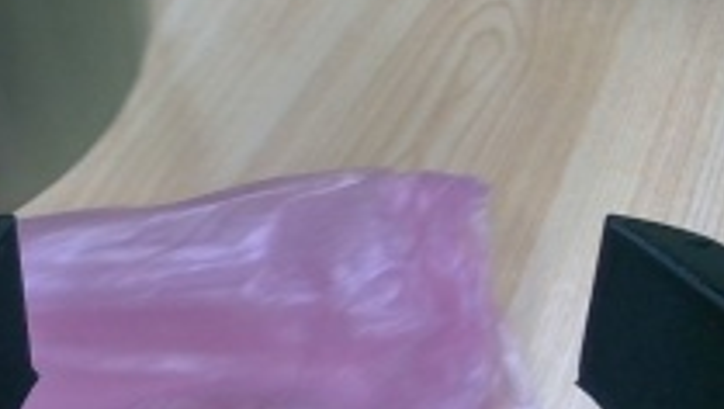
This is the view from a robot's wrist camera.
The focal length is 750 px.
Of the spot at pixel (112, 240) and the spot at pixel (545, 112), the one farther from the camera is the spot at pixel (545, 112).
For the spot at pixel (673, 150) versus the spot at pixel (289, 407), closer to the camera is the spot at pixel (289, 407).
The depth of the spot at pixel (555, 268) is 7.6 in.
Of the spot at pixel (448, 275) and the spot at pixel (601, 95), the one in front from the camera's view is the spot at pixel (448, 275).
